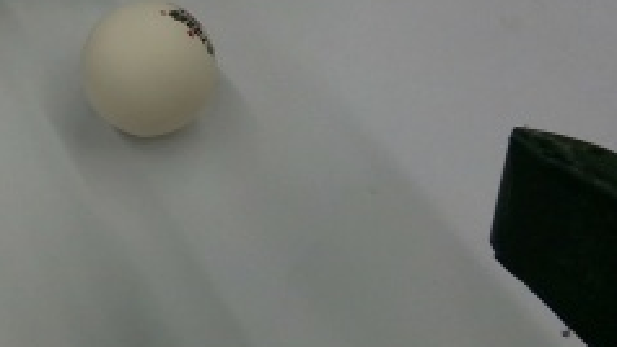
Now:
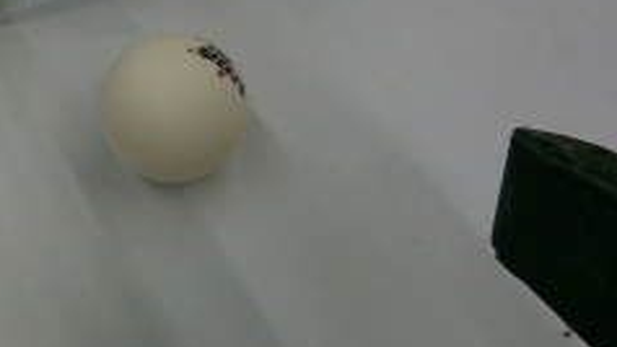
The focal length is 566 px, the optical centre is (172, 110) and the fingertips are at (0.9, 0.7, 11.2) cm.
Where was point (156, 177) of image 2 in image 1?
[135, 132]
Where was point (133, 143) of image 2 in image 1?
[113, 101]
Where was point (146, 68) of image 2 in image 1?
[122, 29]
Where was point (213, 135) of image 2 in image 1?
[185, 92]
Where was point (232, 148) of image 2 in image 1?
[203, 104]
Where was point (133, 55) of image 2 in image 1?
[110, 19]
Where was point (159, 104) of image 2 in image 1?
[135, 62]
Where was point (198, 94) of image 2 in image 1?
[170, 53]
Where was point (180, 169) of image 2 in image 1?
[155, 123]
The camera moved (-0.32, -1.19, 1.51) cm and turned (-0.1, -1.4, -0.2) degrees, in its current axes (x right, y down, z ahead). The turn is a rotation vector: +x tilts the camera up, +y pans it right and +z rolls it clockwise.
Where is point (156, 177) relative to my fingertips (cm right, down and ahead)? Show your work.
Match in image 1: (135, 132)
Lens distortion: small
Without the rotation = (135, 132) rotated by (0.1, 1.4, 0.2) degrees = (149, 131)
Parallax in y = 131 - 177 = -46 px
Pixels from centre = 131 - 110 = 21 px
Depth = (focal length × move down - pixels from centre × move ahead) / parallax = (566 × (-1.19) - 21 × 1.51) / (-46) = (-673.54 - 31.71) / (-46) = -705.25 / (-46) = 15.3 cm
Right of the camera = (x - centre x) × depth / focal length = (156 - 172) × 15.3 / 566 = -0.4 cm
Down from the camera = (y - centre y) × depth / focal length = (177 - 110) × 15.3 / 566 = 1.8 cm
Offset = (right, down, depth) - fingertips = (-0.4, 1.8, 15.3) - (0.9, 0.7, 11.2) = (-1.3, 1.1, 4.1) cm
If I closed now, would that point be between the fingertips? no
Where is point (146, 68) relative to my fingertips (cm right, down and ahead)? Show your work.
Match in image 1: (122, 29)
Lens distortion: small
Without the rotation = (122, 29) rotated by (0.1, 1.4, 0.2) degrees = (136, 28)
Parallax in y = 28 - 68 = -40 px
Pixels from centre = 28 - 110 = -82 px
Depth = (focal length × move down - pixels from centre × move ahead) / parallax = (566 × (-1.19) - (-82) × 1.51) / (-40) = (-673.54 - (-123.82)) / (-40) = -549.72 / (-40) = 13.7 cm
Right of the camera = (x - centre x) × depth / focal length = (146 - 172) × 13.7 / 566 = -0.6 cm
Down from the camera = (y - centre y) × depth / focal length = (68 - 110) × 13.7 / 566 = -1.0 cm
Offset = (right, down, depth) - fingertips = (-0.6, -1.0, 13.7) - (0.9, 0.7, 11.2) = (-1.5, -1.7, 2.5) cm
If I closed now, would that point be between the fingertips? no
